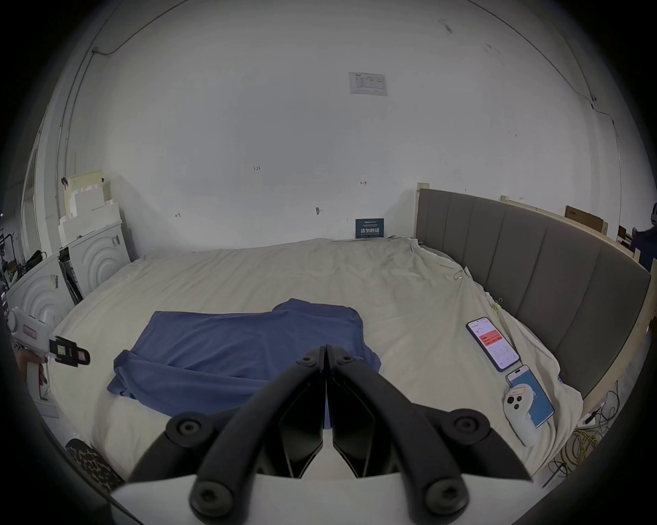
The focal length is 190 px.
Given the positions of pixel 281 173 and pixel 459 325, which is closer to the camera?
pixel 459 325

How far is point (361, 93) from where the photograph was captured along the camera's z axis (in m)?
0.82

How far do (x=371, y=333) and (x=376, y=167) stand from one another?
3.059ft

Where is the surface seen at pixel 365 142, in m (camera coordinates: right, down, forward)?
(0.204, -0.677, 0.948)

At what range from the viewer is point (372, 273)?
2.258ft

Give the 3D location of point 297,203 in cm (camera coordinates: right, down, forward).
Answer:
(-17.8, -34.0, 107.7)

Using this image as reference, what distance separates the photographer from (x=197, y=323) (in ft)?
1.47

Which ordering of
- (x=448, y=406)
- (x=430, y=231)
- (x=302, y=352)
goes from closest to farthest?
(x=448, y=406), (x=302, y=352), (x=430, y=231)

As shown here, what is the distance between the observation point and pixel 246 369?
0.34 meters

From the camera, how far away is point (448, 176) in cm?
101.8

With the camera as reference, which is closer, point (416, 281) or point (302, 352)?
point (302, 352)

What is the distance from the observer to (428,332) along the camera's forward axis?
1.321 ft

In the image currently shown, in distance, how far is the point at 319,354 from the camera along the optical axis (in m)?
0.10

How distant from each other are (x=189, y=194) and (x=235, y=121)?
1.786 ft

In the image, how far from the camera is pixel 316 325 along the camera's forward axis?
0.45m

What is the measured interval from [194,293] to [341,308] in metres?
0.54

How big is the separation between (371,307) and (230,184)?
1042 millimetres

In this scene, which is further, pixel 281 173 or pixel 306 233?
pixel 306 233

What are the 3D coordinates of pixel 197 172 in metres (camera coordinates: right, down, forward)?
(-0.826, -0.573, 0.957)

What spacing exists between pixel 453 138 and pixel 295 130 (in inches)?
38.78

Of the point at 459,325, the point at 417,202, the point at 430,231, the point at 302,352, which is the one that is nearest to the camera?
the point at 302,352

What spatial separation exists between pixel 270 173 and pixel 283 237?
38.8 cm

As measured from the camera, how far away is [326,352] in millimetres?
101
